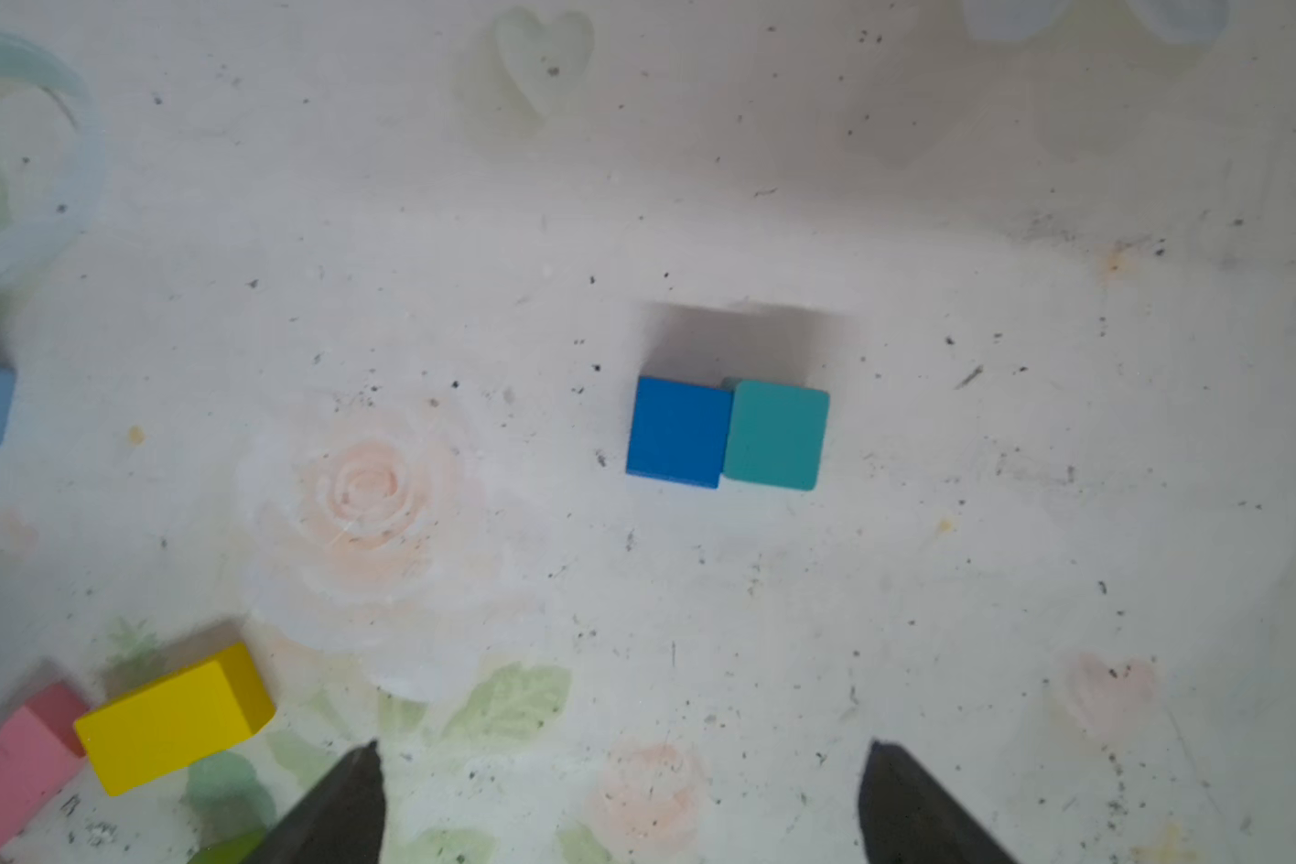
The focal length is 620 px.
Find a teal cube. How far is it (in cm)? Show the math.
Position in the image: (774, 431)
Edge pixels: (729, 428), (822, 442)
Size in pixels = √((822 - 729)² + (442 - 428)²) = 94 px
Physical size ≈ 2.9 cm
Depth = focal length · physical size / size in pixels = 620 · 2.9 / 94 = 19.1 cm
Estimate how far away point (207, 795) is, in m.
0.242
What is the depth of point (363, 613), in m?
0.232
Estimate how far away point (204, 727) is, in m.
0.222
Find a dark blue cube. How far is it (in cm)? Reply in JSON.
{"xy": [678, 431], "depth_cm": 19.2}
